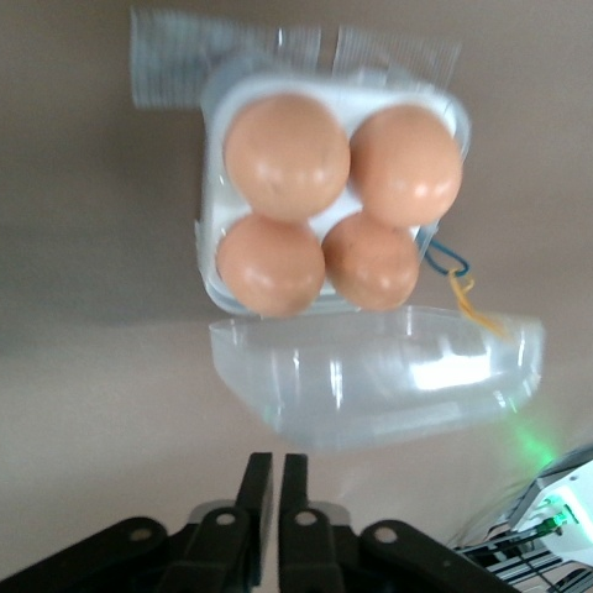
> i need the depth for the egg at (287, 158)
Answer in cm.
The egg at (287, 158) is at a depth of 16.5 centimeters.
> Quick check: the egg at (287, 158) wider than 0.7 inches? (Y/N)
Y
